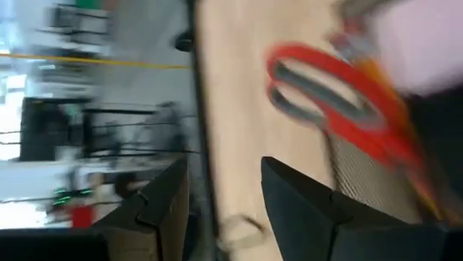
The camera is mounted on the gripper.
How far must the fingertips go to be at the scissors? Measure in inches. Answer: 4.9
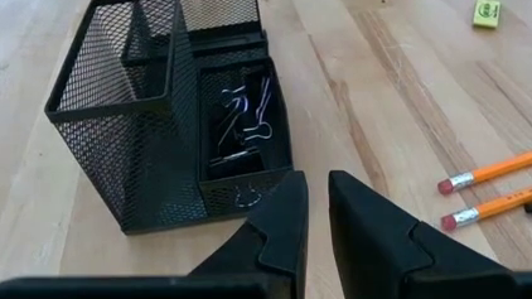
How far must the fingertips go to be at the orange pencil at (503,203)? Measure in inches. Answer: 6.9
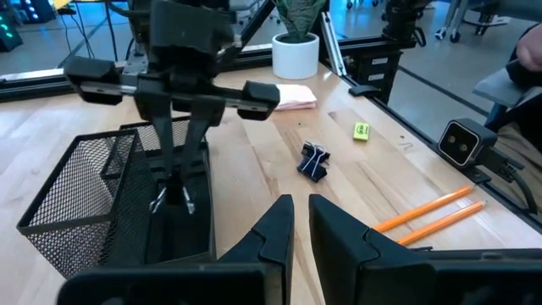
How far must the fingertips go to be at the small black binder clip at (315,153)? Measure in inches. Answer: 9.7
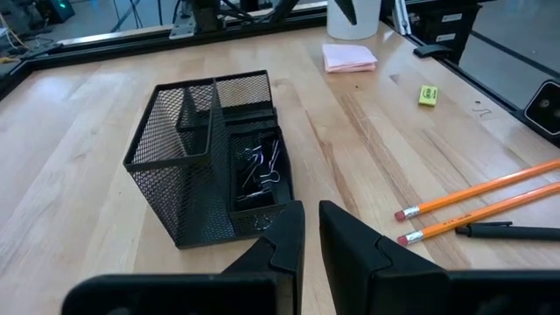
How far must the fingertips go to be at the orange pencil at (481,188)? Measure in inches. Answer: 8.9
